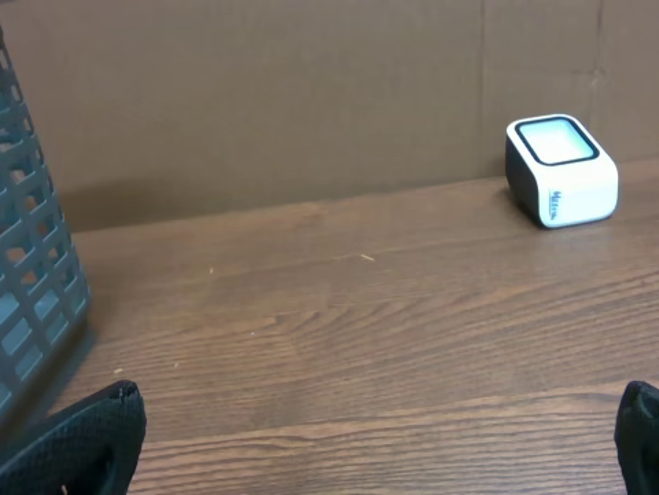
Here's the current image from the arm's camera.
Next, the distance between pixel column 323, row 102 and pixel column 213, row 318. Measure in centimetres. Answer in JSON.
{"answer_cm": 31.5}

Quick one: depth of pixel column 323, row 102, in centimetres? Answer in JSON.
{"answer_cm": 58.4}

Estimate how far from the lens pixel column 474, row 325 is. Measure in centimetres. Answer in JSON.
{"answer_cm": 35.6}

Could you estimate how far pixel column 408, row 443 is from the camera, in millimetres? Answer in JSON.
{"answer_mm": 274}

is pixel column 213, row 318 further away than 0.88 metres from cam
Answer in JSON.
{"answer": false}

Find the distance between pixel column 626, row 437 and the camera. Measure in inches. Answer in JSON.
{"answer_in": 3.1}

